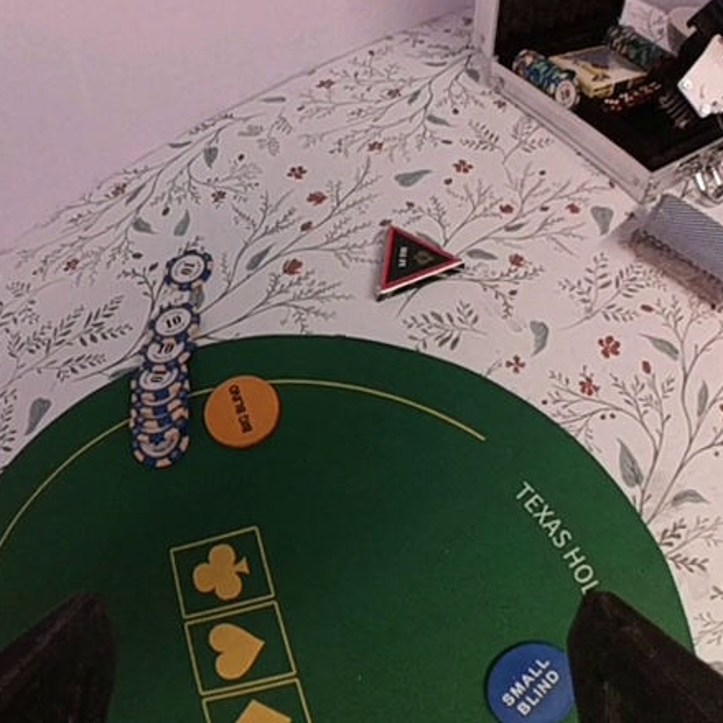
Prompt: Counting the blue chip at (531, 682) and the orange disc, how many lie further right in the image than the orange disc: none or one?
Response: One.

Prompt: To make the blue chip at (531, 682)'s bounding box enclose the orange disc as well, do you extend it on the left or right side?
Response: Left.

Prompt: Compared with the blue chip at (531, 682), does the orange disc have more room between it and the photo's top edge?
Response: No.

